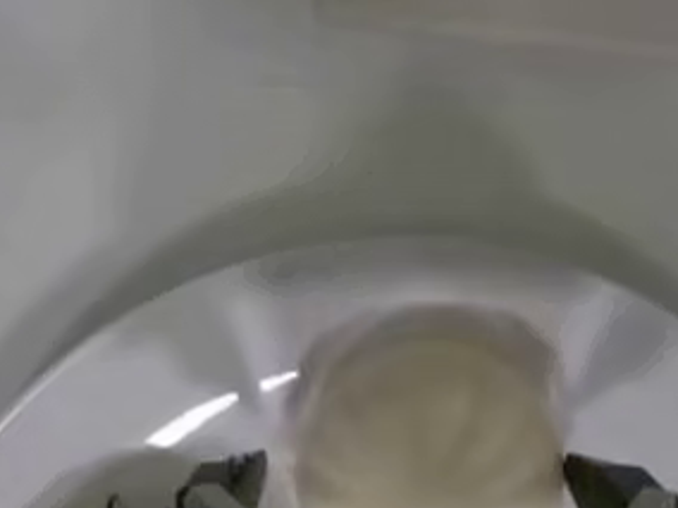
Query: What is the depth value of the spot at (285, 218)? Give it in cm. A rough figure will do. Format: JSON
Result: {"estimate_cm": 26}
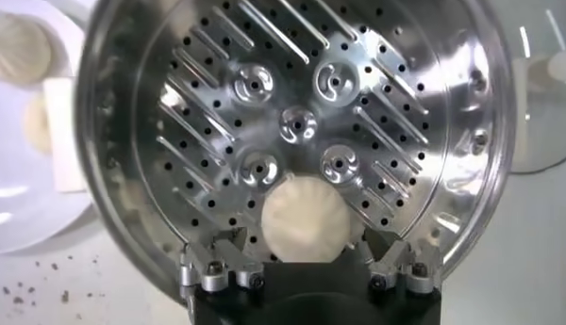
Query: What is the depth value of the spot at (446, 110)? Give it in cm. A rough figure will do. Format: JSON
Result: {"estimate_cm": 28}
